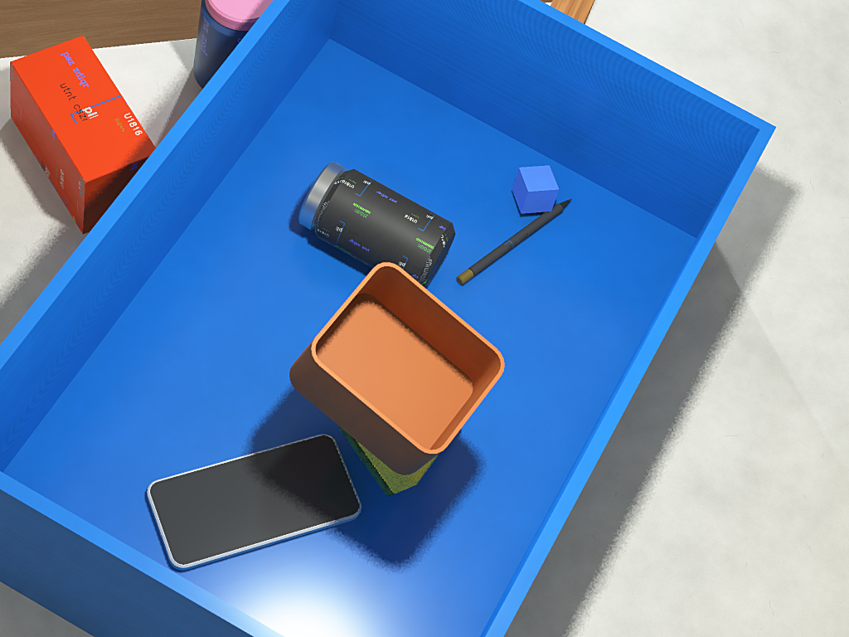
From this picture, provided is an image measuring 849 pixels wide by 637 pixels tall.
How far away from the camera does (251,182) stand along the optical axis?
5.153ft

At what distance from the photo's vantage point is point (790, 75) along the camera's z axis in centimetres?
174.9

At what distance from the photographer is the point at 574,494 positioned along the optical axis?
1290 millimetres

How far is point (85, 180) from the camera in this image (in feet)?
4.762

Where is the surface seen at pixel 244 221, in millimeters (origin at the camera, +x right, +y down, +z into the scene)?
(-153, -82, 1550)

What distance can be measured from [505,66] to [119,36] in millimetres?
1205

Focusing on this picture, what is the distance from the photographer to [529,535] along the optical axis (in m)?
1.453

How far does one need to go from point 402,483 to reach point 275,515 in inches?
4.12

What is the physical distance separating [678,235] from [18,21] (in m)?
1.338

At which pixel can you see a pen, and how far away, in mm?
(511, 243), 1579 mm

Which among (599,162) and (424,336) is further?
(599,162)

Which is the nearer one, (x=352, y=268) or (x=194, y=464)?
(x=194, y=464)

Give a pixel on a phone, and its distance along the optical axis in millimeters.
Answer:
(253, 501), 1415 millimeters

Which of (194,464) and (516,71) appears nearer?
(194,464)

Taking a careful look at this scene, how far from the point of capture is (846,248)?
5.441 ft

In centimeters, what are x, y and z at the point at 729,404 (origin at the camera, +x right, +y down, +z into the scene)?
(25.9, 7.3, 155.3)

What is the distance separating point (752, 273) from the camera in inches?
63.98

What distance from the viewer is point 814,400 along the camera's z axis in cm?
157.1

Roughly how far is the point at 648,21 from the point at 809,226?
25.8cm
